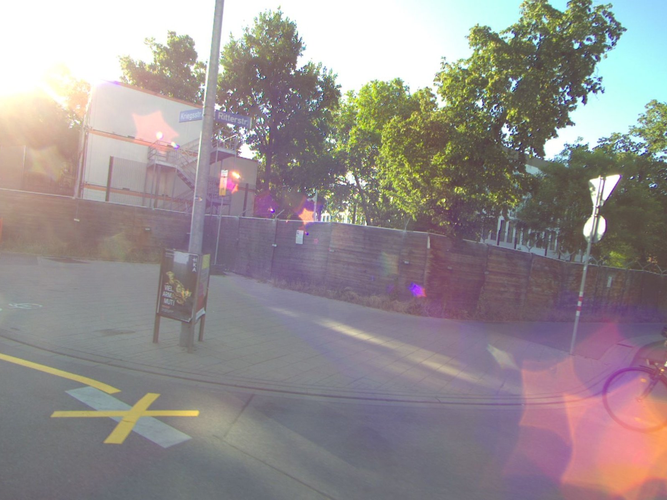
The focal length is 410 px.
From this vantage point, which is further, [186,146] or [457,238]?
[186,146]

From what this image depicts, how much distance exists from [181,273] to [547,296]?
1320 centimetres

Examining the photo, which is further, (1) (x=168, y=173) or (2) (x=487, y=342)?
(1) (x=168, y=173)

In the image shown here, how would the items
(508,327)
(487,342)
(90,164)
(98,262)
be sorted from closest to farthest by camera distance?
(487,342), (508,327), (98,262), (90,164)

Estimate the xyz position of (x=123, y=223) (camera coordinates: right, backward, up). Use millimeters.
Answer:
(-8412, -16731, 1011)

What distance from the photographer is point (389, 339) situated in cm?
768

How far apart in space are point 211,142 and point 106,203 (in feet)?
51.0

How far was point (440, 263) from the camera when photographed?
1141 cm

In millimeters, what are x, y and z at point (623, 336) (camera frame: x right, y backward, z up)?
(9120, -12686, -2613)

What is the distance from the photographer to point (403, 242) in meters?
11.5

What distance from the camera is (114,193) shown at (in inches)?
906

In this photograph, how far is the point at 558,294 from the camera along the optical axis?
1487 cm

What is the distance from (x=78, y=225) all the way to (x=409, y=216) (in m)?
12.6

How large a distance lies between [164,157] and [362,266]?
17.1 m

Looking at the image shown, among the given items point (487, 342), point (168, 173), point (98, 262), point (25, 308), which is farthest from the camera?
point (168, 173)

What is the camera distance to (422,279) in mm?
11242

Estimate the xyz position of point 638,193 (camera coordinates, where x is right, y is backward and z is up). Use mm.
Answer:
(12339, -16448, 2207)

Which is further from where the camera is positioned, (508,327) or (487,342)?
(508,327)

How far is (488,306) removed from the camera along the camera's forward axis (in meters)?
12.5

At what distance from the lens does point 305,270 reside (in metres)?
13.3

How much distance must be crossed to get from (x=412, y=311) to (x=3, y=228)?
547 inches

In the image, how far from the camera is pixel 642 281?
62.3 ft

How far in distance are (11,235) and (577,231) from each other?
23.5 meters
